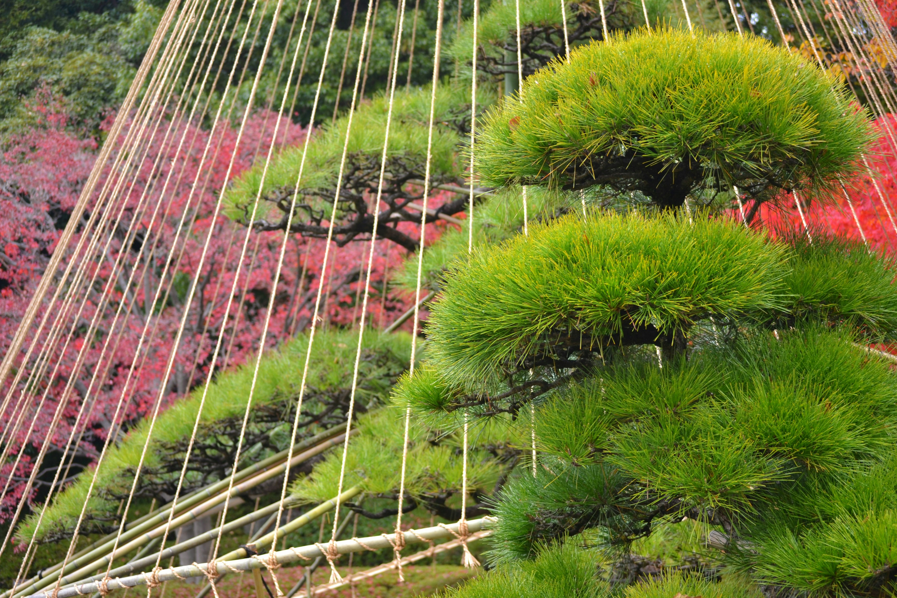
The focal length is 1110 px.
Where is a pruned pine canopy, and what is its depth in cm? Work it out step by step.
Location: (679, 120)
Edges: (485, 126), (867, 120)
Span in pixels = √((867 - 485)² + (126 - 120)²) = 382 px
Physical span ≈ 105.0 cm
Depth = focal length × physical span / span in pixels = 1110 × 105.0 / 382 = 305.1 cm
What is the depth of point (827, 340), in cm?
291.7
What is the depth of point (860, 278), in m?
3.02
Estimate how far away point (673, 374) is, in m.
2.91
